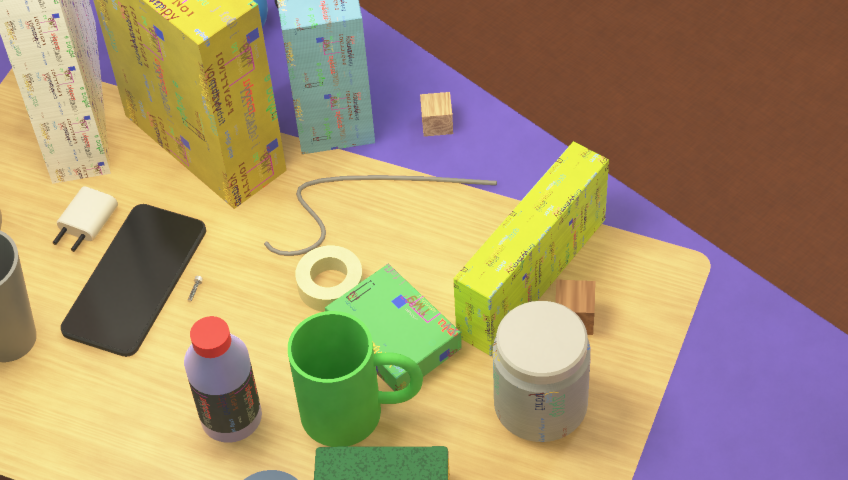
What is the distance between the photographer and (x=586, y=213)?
4.774 feet

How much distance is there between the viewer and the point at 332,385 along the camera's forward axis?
1.306m

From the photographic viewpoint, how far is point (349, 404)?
1332mm

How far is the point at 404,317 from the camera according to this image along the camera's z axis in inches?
55.93

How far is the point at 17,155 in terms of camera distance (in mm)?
1582

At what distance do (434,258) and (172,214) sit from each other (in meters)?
0.237

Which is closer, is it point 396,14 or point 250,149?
point 250,149

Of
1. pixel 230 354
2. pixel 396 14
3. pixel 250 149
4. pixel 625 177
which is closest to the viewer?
pixel 230 354

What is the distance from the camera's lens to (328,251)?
4.839ft

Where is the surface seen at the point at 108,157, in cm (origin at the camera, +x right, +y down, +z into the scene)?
(-28.8, -7.5, 156.6)

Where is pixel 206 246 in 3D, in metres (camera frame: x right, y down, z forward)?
(-0.191, 0.006, 1.508)

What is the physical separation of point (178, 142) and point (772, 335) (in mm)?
547

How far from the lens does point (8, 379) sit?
1433 millimetres

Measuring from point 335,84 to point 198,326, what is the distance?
293 mm

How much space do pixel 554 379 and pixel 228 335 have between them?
9.83 inches

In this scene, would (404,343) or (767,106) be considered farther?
(767,106)

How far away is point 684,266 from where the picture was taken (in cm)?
147.2
